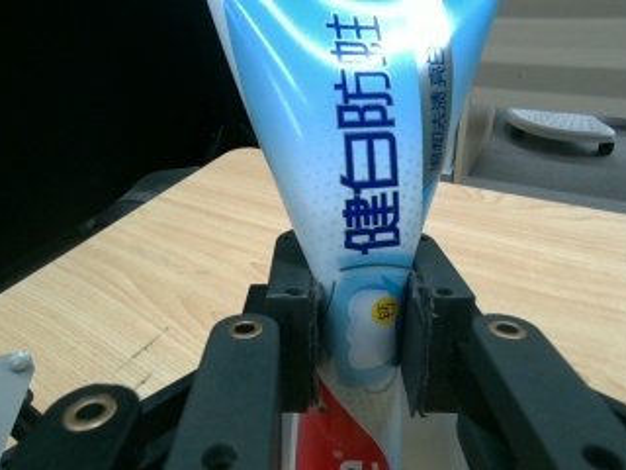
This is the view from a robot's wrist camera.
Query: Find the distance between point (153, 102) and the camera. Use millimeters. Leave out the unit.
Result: 1412
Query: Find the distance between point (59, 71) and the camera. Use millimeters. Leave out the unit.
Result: 1136
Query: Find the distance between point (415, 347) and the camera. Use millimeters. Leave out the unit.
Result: 79
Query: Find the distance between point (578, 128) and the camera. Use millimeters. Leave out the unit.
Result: 1611
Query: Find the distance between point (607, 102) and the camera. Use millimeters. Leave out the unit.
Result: 1163
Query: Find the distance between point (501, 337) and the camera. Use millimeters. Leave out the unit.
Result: 68
